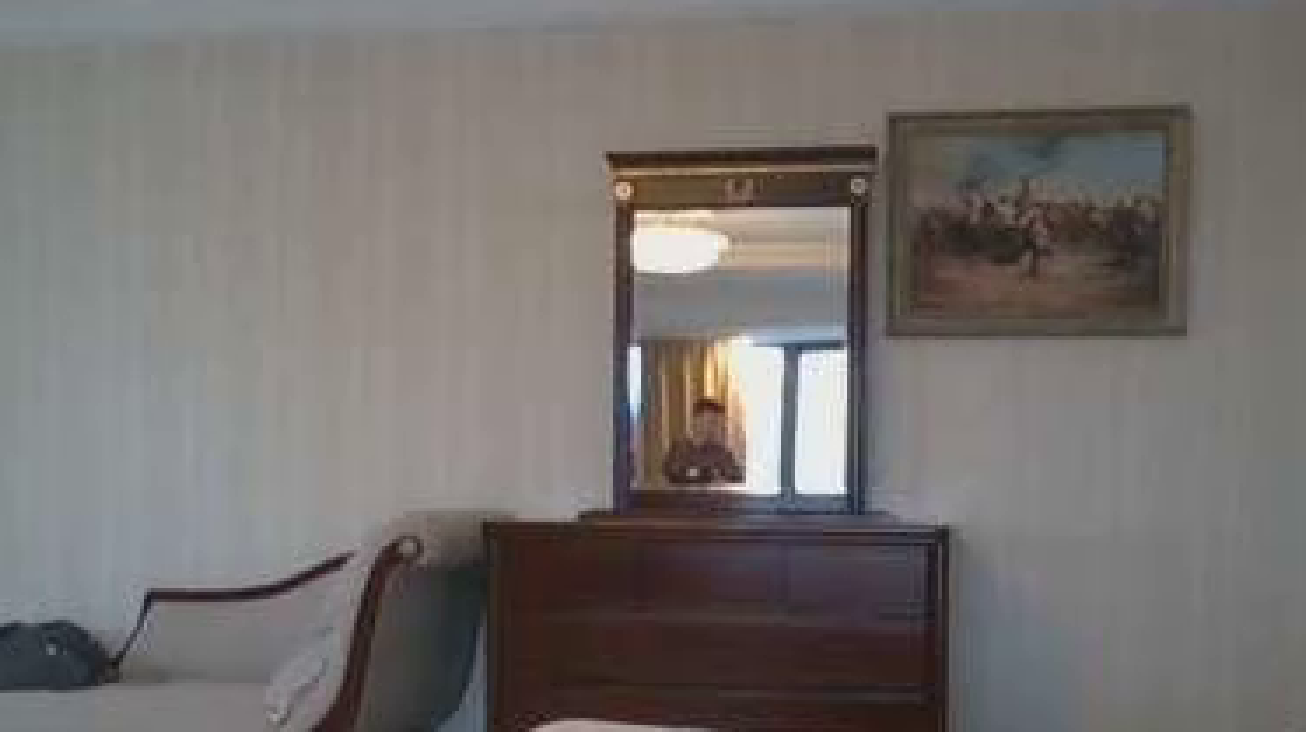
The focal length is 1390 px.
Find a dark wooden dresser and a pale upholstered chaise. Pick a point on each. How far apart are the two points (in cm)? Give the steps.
Dark wooden dresser: pixel (779, 621), depth: about 319.8 cm
Pale upholstered chaise: pixel (351, 653), depth: about 307.2 cm
Gap in the image plane: about 95.3 cm
Depth gap = 319.8 - 307.2 = 12.6 cm
Distance = sqrt(gap in the image plane^2 + depth gap^2) = sqrt(95.3^2 + 12.6^2) = 96.1 cm
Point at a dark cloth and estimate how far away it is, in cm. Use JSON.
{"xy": [22, 656], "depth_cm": 358.0}
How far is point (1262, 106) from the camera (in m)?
3.435
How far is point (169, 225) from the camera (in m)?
3.799
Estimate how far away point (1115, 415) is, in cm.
350.2
